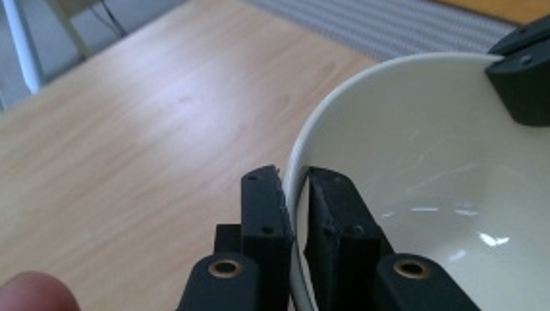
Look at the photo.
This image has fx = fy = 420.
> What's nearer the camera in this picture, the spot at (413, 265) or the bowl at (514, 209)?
That would be the spot at (413, 265).
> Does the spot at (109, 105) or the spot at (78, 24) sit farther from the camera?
That's the spot at (78, 24).
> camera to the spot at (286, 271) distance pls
Roughly 0.076 m.
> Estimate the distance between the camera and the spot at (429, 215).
0.159 m or so.
